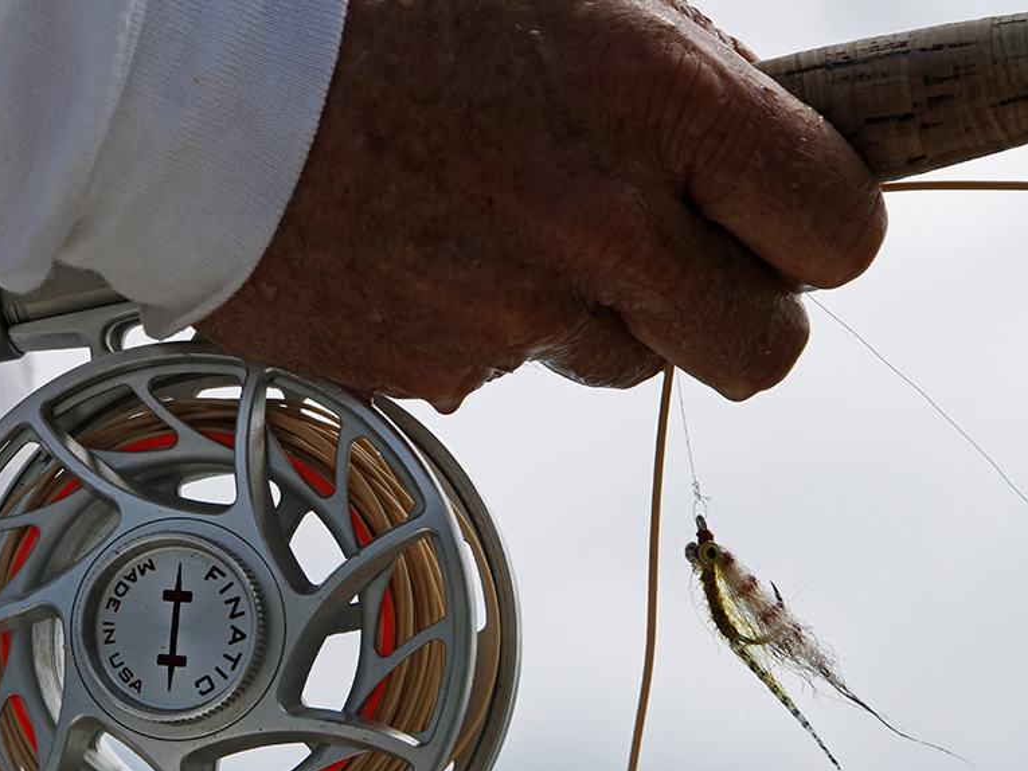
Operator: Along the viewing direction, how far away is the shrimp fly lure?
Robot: 14.8 in
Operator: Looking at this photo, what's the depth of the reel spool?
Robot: 13.2 in
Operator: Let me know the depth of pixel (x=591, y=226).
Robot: 11.7 in
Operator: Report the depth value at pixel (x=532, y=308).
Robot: 11.9 in
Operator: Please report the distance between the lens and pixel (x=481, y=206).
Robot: 11.8 in
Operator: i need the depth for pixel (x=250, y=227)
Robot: 12.0 in
